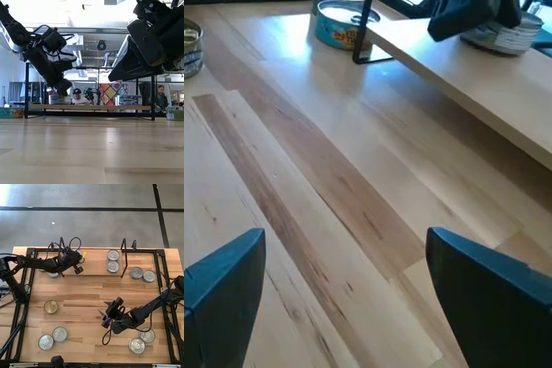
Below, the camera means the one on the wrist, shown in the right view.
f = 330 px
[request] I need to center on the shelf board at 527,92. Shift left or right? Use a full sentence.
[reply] The shelf board at 527,92 is positioned to the gripper's right.
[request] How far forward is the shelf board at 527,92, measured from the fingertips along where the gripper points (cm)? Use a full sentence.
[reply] The forward distance from the fingertips along the gripper's pointing direction to the shelf board at 527,92 is 24 cm.
